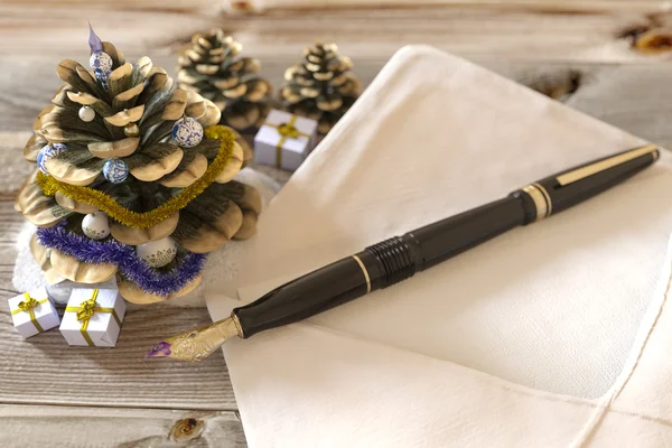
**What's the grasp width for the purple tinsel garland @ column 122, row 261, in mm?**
My estimate is 7 millimeters.

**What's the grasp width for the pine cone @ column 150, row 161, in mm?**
My estimate is 64 millimeters.

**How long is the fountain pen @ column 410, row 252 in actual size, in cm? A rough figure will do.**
around 15 centimeters

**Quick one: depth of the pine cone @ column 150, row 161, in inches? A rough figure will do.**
About 11 inches.

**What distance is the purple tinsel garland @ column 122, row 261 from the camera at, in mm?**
Around 287 millimeters.

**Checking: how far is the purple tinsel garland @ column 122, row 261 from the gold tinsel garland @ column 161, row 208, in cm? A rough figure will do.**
roughly 2 centimeters

